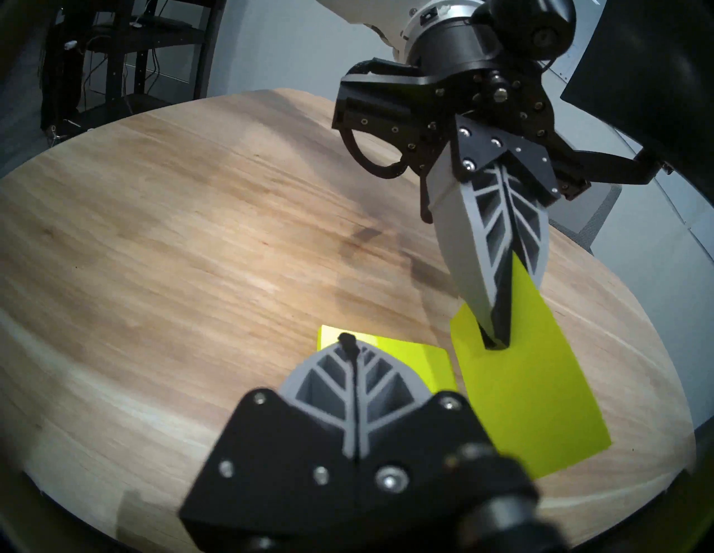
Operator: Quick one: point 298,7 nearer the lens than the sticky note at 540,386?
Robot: no
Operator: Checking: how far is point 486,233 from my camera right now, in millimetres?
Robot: 98 mm
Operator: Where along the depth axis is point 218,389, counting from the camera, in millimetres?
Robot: 96 mm
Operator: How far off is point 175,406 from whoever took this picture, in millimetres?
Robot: 86 mm
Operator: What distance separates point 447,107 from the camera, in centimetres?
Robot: 12.0 cm
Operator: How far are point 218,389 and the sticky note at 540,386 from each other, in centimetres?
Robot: 11.0 cm
